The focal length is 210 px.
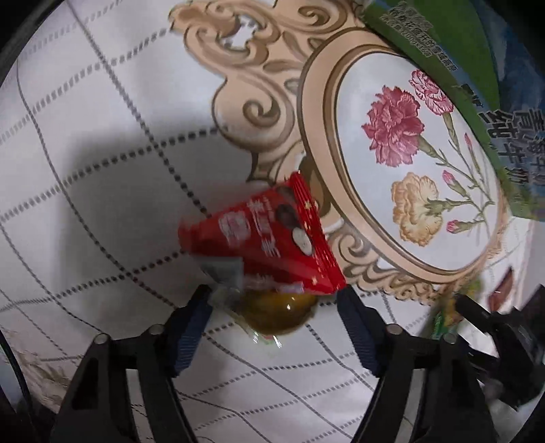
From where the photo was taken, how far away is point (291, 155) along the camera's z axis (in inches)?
3.28

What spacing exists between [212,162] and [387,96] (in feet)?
0.313

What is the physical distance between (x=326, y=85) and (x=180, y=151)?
70 mm

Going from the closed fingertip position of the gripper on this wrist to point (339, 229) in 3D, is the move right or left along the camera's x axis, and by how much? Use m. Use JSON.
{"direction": "right", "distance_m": 0.032}

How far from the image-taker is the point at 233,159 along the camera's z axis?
0.079 meters

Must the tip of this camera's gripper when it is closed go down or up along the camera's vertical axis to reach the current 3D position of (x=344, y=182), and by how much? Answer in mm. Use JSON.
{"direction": "up", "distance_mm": 57}

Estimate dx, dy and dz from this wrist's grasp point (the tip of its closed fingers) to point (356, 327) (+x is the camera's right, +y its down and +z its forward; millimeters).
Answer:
(30, 0, -64)

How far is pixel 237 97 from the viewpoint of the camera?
0.071 meters

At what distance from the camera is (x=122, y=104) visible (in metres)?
0.060

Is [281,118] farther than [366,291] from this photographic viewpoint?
No

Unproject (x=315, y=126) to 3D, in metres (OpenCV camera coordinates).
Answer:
(0.018, -0.045, 0.082)

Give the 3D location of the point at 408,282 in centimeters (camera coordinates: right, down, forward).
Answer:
(8.7, 3.3, 11.2)

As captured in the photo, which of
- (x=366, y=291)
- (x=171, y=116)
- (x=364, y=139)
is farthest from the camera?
(x=366, y=291)

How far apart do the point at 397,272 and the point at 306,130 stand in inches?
3.73

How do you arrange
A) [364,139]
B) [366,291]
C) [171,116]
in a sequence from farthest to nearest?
[366,291] → [364,139] → [171,116]

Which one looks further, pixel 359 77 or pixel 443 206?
pixel 443 206

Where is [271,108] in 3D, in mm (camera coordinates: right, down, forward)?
(-1, -50, 75)

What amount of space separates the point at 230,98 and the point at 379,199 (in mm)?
84

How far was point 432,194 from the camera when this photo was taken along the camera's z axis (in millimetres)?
99

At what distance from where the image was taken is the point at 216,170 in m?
0.079

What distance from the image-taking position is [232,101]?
0.231 ft

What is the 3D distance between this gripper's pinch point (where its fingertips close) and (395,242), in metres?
0.079

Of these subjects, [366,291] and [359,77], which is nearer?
[359,77]

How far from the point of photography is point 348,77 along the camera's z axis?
0.076 meters

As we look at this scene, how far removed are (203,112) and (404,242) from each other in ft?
0.397

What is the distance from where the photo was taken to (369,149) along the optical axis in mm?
89

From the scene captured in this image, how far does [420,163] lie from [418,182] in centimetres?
1.1
